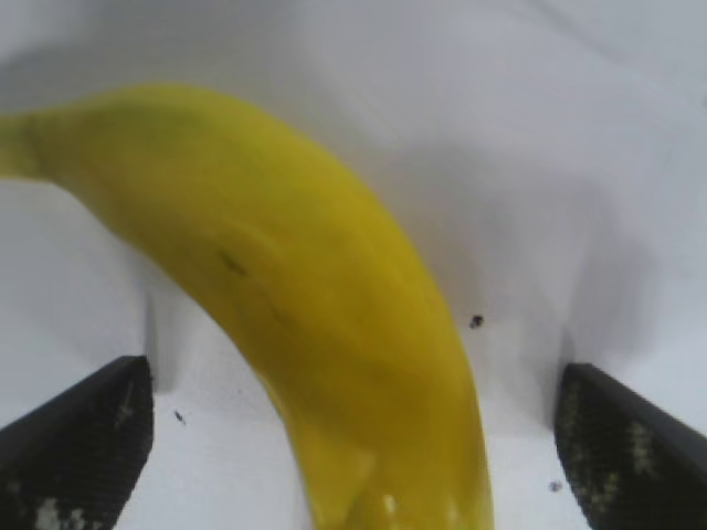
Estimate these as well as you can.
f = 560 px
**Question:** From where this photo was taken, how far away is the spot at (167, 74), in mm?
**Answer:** 117 mm.

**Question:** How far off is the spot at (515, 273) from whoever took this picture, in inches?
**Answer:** 4.8 in.

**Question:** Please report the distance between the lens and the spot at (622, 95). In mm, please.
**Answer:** 117 mm.

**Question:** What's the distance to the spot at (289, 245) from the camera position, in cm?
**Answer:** 9.0 cm.

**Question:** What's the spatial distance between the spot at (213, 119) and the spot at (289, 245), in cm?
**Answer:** 2.5 cm.

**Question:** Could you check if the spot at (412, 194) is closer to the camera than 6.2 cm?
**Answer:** No.

